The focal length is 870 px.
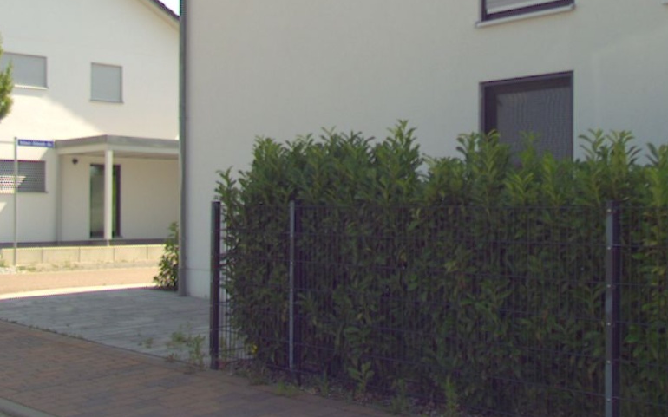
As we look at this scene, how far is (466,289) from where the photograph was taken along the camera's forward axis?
5.48m

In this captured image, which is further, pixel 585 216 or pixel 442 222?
pixel 442 222

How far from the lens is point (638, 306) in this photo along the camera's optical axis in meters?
4.80

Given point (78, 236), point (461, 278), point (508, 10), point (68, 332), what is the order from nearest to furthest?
point (461, 278), point (508, 10), point (68, 332), point (78, 236)

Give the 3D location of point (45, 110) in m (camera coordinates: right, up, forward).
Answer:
(-8.25, 2.71, 24.41)

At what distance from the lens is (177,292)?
523 inches

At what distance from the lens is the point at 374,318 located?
597 cm

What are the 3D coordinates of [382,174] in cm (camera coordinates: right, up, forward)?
(34, 23, 609)

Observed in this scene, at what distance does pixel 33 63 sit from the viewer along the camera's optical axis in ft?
79.6

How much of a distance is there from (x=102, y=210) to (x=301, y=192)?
16.7 meters

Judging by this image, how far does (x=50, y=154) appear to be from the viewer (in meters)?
24.5

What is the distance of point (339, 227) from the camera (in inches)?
244

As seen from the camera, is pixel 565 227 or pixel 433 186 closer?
pixel 565 227

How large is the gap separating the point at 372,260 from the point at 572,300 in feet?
4.71

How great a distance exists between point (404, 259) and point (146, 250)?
1815cm

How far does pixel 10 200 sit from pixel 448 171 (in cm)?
2055

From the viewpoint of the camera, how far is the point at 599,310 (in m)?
4.97

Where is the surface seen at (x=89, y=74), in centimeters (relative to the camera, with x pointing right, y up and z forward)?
(-726, 387, 2537)

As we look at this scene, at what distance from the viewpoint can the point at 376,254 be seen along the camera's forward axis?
605 centimetres

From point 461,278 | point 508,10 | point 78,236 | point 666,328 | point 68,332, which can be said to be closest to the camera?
point 666,328

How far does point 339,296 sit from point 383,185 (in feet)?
2.85

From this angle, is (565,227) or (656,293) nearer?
(656,293)

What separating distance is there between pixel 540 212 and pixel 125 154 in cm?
1923
